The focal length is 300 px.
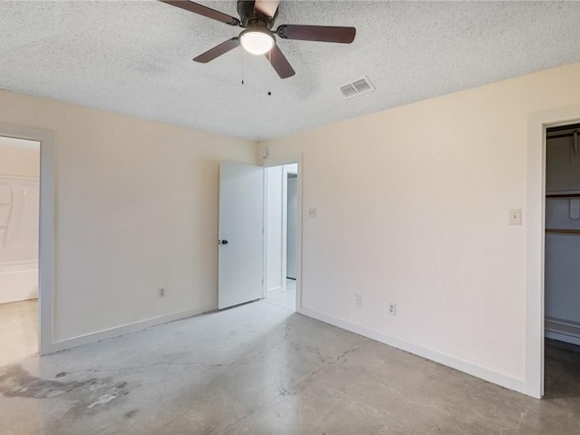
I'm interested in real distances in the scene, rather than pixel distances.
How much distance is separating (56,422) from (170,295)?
184 centimetres

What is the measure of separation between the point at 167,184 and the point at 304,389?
273 centimetres

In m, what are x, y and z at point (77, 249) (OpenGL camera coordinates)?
(-2.17, -0.33, -2.99)

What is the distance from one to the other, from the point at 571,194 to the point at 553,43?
6.81 feet

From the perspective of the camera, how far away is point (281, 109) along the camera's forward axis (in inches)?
124

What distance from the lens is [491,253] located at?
249cm

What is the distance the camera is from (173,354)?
281 cm

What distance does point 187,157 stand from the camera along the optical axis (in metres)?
3.82

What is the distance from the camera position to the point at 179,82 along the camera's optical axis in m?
2.49

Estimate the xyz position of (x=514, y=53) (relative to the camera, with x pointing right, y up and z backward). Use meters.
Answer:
(1.50, 1.10, -2.03)

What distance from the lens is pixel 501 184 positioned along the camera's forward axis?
243 centimetres

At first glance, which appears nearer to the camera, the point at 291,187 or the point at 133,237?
the point at 133,237

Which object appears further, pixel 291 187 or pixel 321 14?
pixel 291 187

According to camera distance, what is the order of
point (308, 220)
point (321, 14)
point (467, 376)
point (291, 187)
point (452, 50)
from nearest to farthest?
point (321, 14), point (452, 50), point (467, 376), point (308, 220), point (291, 187)

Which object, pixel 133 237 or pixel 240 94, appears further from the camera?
pixel 133 237

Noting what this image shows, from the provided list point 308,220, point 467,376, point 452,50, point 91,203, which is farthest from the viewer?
point 308,220

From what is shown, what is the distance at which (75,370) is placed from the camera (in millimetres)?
2516

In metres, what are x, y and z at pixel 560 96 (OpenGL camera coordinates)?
(1.95, 0.88, -2.19)

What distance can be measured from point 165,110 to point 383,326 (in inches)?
129

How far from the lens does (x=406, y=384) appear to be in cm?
239

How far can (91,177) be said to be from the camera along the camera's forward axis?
306 cm

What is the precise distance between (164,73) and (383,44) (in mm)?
1630

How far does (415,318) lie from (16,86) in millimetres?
4168
